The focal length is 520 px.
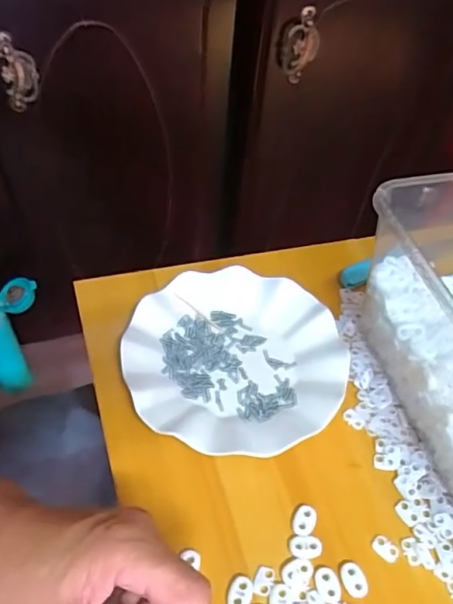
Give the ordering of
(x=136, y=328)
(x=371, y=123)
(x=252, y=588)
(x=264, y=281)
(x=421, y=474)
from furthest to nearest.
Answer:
1. (x=371, y=123)
2. (x=264, y=281)
3. (x=136, y=328)
4. (x=421, y=474)
5. (x=252, y=588)

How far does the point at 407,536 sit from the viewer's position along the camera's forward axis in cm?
35.7

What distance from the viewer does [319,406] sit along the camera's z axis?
0.405 meters

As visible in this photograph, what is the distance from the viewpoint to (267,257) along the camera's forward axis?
21.26 inches

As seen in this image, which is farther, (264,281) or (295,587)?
(264,281)

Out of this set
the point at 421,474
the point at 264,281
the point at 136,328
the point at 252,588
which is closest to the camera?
the point at 252,588

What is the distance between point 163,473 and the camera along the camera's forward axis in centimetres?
37.4

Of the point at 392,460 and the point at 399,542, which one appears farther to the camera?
the point at 392,460

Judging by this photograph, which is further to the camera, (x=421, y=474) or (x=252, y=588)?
(x=421, y=474)

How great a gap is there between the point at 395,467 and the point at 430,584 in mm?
85

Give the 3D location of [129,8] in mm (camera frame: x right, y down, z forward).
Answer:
(-116, -351, 674)

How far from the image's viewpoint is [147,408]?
0.388 m

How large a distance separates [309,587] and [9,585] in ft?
0.625

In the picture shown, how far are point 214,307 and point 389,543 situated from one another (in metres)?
0.244

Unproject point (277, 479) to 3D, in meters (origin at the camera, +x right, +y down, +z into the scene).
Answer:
(0.039, 0.137, 0.385)

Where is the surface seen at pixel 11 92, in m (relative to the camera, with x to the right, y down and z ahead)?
(-0.261, -0.250, 0.668)

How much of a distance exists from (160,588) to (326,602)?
0.141 metres

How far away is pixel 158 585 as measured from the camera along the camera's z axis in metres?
0.240

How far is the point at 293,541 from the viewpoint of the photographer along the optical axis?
346 millimetres

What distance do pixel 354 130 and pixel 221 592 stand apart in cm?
104.7

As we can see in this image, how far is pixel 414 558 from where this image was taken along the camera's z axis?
347 millimetres

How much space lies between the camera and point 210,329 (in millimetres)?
463

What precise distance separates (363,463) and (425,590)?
9.7cm
